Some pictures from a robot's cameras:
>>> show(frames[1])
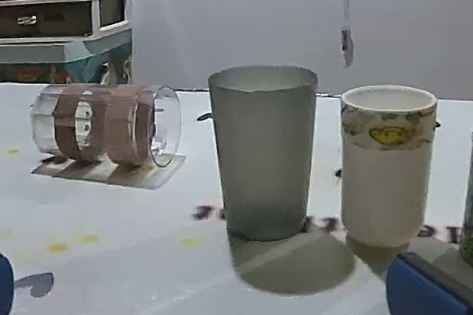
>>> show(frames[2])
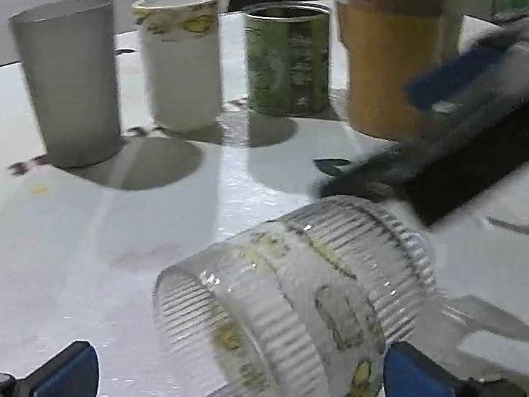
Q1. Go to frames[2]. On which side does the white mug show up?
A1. left

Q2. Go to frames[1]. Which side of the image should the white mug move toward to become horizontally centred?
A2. left

